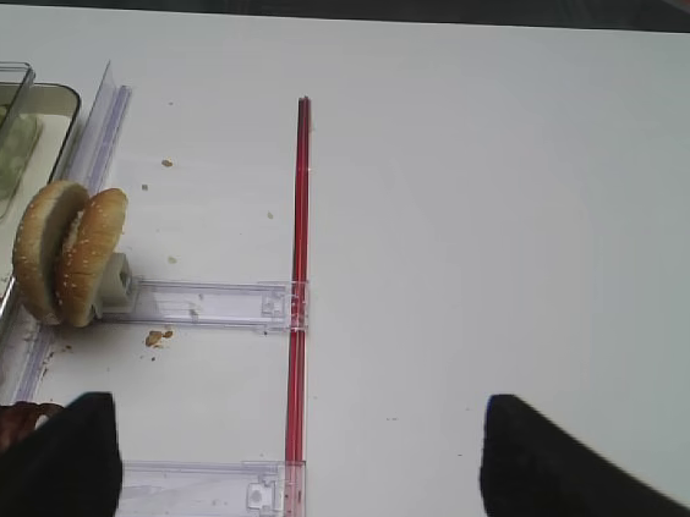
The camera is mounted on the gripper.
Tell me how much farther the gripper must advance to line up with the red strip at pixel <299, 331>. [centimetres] 25.7 cm
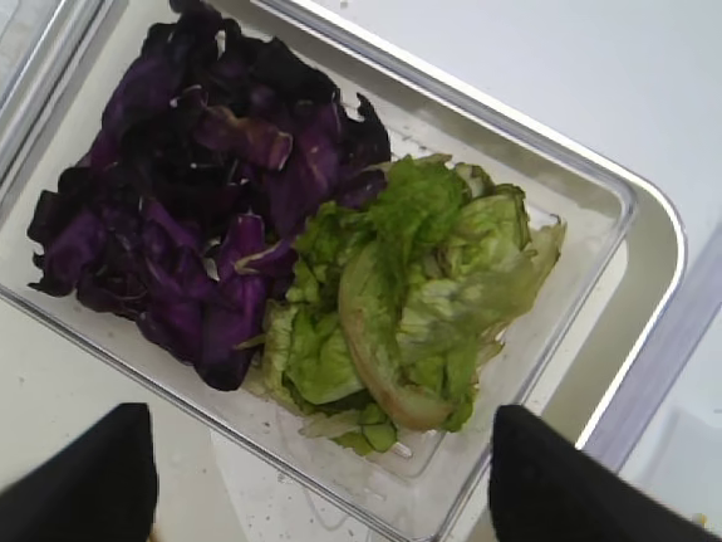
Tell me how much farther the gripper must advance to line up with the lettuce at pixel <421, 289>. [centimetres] 9.5 cm
